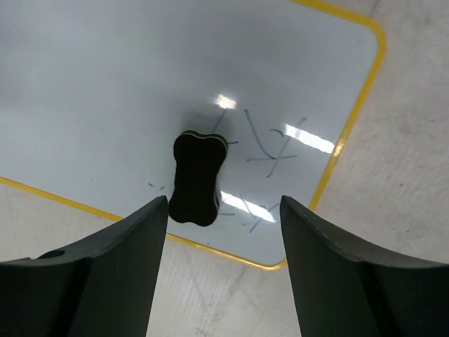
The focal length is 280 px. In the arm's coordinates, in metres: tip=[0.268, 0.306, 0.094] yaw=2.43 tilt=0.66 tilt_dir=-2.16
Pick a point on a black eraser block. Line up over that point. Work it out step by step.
Black eraser block: pixel (200, 154)
Spot straight below the gripper: (231, 167)
Gap right in the picture ≈ -0.022 m
Gap up in the picture ≈ 0.014 m
Picture right, in the arm's axes = (cos(yaw), sin(yaw)) = (cos(2.43), sin(2.43)) = (-0.757, 0.653)
Picture up, in the arm's axes = (-sin(yaw), cos(yaw)) = (-0.653, -0.757)
Move = gap right × picture right + gap up × picture up = -0.022 × (-0.757, 0.653) + 0.014 × (-0.653, -0.757) = (0.008, -0.025) m
New position = tip + move = (0.268, 0.306) + (0.008, -0.025) = (0.276, 0.281) m
Distance to move = √(0.008² + (-0.025)²) = 0.026 m
Already lined up (within 0.02 m)? 0.026 ≥ 0.02, so no
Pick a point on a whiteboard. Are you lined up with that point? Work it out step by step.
Whiteboard: pixel (105, 78)
Spot straight below the gripper: (231, 167)
Gap right in the picture ≈ -0.102 m
Gap up in the picture ≈ 0.071 m
Picture right, in the arm's axes = (cos(yaw), sin(yaw)) = (cos(2.43), sin(2.43)) = (-0.757, 0.653)
Picture up, in the arm's axes = (-sin(yaw), cos(yaw)) = (-0.653, -0.757)
Move = gap right × picture right + gap up × picture up = -0.102 × (-0.757, 0.653) + 0.071 × (-0.653, -0.757) = (0.031, -0.120) m
New position = tip + move = (0.268, 0.306) + (0.031, -0.120) = (0.299, 0.186) m
Distance to move = √(0.031² + (-0.120)²) = 0.124 m
Lined up (within 0.02 m)? 0.124 ≥ 0.02, so no
